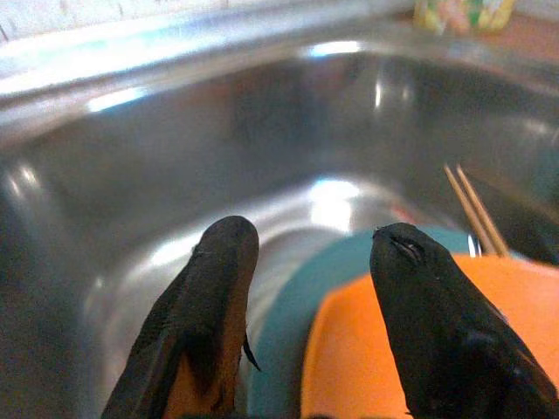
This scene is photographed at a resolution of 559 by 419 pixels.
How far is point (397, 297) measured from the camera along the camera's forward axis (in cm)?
8.3

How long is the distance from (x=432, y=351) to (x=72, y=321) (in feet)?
0.86

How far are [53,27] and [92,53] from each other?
1.26 inches

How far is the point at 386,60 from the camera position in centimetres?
29.7

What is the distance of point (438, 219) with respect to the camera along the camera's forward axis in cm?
32.4

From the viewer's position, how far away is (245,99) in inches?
11.33

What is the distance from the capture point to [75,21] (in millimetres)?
285

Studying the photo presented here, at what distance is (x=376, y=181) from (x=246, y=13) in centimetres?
20.5

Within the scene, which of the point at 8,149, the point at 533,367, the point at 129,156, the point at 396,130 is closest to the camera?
the point at 533,367

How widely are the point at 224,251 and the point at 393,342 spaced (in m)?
0.04

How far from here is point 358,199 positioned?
0.35 metres

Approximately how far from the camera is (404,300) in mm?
79

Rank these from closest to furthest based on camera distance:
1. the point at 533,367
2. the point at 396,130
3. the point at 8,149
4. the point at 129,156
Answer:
the point at 533,367 < the point at 8,149 < the point at 129,156 < the point at 396,130

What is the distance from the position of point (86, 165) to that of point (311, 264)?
0.17 meters

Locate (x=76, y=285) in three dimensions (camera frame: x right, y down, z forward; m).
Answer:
(-0.149, 0.052, 0.255)

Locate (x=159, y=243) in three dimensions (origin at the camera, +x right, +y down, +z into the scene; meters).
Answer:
(-0.105, 0.026, 0.301)

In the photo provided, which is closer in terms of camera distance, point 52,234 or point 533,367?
point 533,367

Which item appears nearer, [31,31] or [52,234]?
[52,234]

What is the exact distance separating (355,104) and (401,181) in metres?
0.09

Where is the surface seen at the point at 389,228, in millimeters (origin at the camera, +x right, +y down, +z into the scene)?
(29, 4, 95)

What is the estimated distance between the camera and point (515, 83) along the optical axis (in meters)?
0.24

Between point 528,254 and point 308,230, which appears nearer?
point 528,254

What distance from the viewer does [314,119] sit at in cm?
31.7
